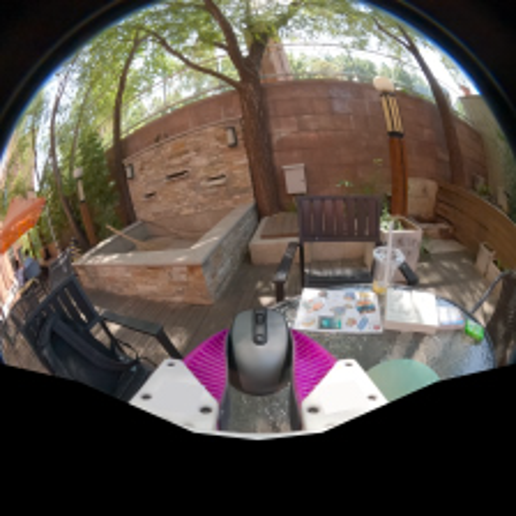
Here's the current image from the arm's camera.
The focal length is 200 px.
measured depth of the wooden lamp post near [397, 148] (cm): 141
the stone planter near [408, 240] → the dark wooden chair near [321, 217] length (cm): 95
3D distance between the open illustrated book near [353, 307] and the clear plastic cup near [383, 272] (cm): 12
